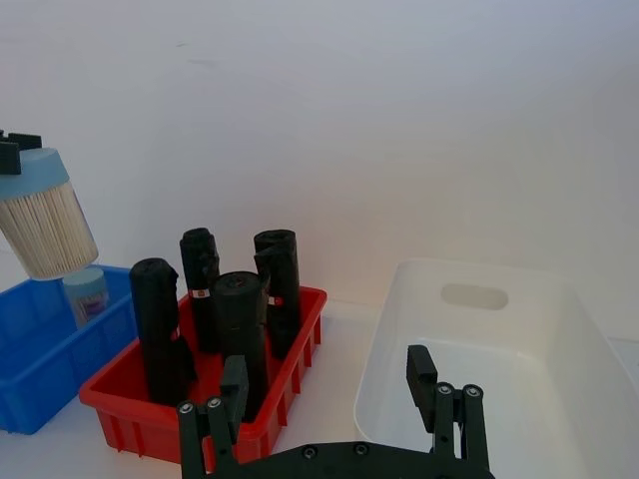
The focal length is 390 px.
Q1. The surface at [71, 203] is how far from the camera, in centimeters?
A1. roughly 26.6 cm

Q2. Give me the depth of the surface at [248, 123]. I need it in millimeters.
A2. roughly 560 mm

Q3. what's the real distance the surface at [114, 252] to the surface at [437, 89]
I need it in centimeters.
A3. roughly 61.3 cm

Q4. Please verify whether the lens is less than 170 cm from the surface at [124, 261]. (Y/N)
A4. Y

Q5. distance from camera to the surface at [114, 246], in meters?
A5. roughly 0.717 m

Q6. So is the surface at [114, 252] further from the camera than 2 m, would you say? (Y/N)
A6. N

